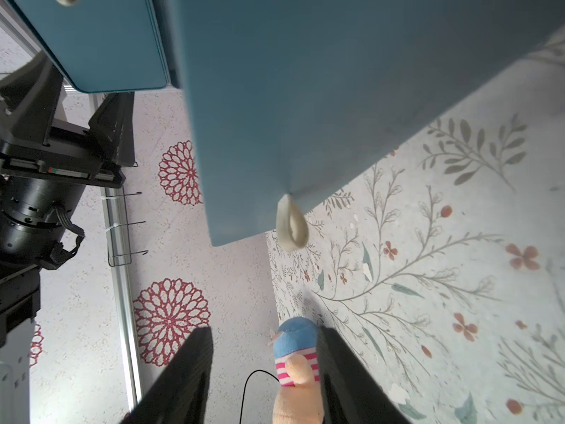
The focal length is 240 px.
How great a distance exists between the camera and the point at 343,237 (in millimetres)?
262

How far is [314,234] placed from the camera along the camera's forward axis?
329 mm

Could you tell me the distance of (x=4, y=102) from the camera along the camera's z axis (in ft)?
0.561

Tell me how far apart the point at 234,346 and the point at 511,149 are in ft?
2.321

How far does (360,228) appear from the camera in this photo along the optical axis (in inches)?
9.16

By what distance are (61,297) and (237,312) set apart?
1.420 ft

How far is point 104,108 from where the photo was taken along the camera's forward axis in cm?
21.7

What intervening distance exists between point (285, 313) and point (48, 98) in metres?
0.503

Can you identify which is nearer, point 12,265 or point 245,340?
point 12,265

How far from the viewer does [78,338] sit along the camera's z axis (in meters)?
0.540

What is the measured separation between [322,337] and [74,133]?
10.64 inches

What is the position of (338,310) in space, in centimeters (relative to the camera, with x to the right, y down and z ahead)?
(6.7, 11.1, 29.7)

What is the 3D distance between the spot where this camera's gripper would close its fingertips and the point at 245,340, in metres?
0.655

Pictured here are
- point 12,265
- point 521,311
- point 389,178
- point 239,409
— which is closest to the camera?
point 521,311

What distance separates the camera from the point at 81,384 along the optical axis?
54.0 cm

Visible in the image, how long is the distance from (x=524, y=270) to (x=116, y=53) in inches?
10.68

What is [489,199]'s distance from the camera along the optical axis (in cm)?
12.9

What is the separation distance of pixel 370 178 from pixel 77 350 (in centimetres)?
74.2

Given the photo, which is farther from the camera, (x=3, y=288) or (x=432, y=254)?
(x=3, y=288)

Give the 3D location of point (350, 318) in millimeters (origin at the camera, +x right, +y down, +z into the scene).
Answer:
(74, 111, 274)

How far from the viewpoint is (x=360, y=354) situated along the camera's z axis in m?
0.266

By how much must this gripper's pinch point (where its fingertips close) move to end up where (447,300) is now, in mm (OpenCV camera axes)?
(111, 3, 64)

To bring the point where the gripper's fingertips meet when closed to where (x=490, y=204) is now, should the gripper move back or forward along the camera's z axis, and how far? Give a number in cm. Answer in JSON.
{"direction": "forward", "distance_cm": 3.3}

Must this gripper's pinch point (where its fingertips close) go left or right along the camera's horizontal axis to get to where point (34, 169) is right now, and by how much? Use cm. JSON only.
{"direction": "left", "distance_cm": 20.6}

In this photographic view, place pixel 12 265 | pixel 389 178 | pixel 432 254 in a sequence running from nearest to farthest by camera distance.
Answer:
pixel 432 254
pixel 389 178
pixel 12 265

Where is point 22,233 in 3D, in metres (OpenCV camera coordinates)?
(-0.253, 0.020, 0.210)

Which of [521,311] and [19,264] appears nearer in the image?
[521,311]
